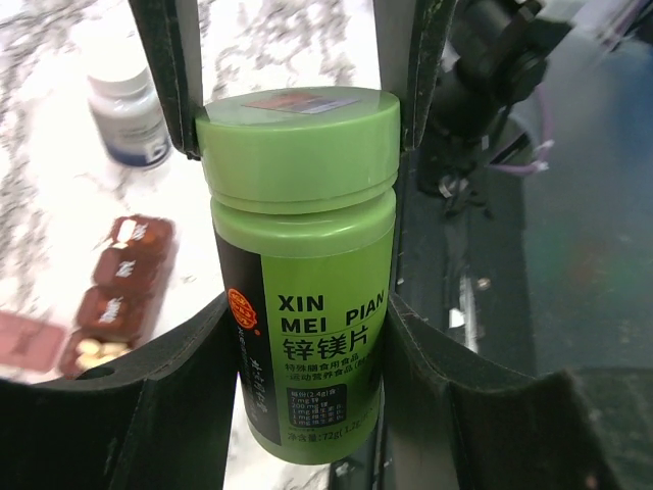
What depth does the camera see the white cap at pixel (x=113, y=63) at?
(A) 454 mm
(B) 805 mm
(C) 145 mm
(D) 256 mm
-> (D) 256 mm
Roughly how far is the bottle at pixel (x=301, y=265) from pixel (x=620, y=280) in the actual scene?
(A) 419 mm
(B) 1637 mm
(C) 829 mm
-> (A) 419 mm
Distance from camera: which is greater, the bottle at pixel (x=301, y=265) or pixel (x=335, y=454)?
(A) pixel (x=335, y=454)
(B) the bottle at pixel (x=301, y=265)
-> (A) pixel (x=335, y=454)
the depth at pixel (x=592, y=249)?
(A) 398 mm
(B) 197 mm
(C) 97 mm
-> (A) 398 mm
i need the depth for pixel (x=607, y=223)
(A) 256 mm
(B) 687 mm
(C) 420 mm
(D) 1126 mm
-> (C) 420 mm
